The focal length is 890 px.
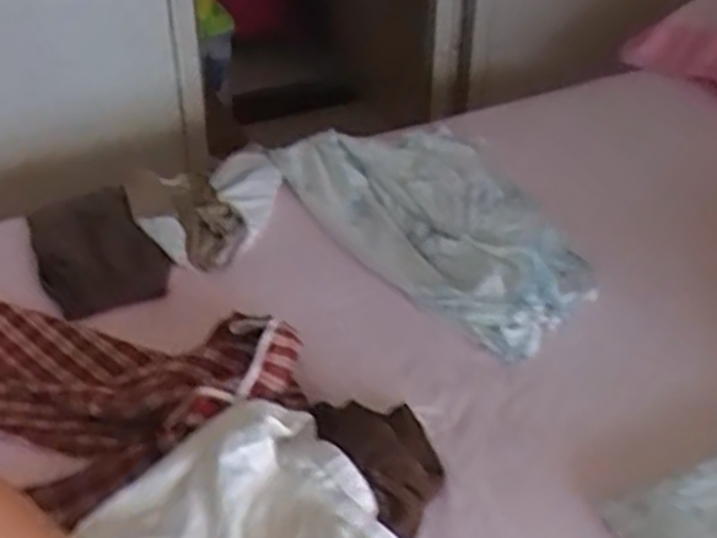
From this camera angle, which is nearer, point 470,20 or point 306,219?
point 306,219

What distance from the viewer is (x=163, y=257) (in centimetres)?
132.7

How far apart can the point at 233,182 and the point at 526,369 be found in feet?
1.924

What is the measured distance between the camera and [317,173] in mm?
1515

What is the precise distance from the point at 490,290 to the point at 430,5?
1035 millimetres

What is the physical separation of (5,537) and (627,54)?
7.022 ft

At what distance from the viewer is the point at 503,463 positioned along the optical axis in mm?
1039

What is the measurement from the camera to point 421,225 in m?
1.375

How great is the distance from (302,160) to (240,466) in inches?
29.46

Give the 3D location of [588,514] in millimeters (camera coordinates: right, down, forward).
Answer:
(249, 265, 966)

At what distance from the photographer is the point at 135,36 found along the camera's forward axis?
1694 mm

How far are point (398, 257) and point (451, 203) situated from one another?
0.172m

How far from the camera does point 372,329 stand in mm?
1313

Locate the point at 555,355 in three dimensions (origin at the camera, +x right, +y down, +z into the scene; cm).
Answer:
(26.9, 11.8, 122.1)

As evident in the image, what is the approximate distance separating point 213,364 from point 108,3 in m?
0.869

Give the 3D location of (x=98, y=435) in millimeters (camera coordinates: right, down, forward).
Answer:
(-300, 193, 1017)

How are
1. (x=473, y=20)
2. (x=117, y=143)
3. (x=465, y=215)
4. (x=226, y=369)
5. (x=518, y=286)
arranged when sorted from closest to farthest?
(x=226, y=369) < (x=518, y=286) < (x=465, y=215) < (x=117, y=143) < (x=473, y=20)

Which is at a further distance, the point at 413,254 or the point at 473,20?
the point at 473,20

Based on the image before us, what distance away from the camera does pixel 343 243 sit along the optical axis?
1390mm

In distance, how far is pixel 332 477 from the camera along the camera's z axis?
895mm

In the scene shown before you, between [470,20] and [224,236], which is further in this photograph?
[470,20]

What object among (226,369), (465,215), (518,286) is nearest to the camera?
(226,369)

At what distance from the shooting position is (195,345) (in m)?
1.143
